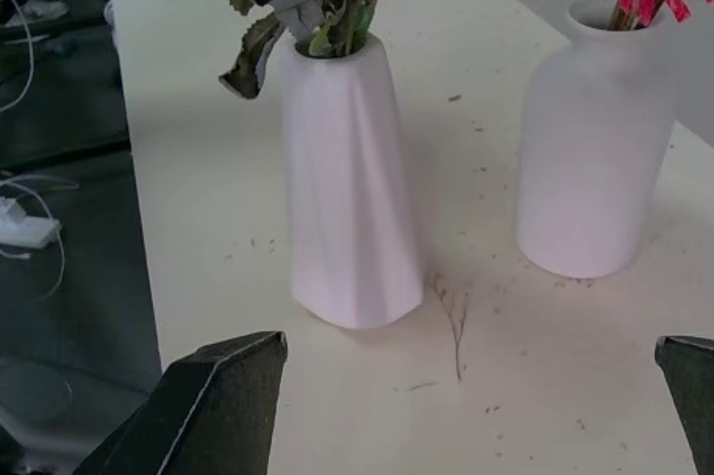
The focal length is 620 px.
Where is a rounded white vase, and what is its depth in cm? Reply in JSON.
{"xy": [602, 97], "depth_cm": 28.6}
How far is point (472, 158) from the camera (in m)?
0.44
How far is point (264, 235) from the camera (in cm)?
39.2
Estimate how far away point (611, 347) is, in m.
0.33
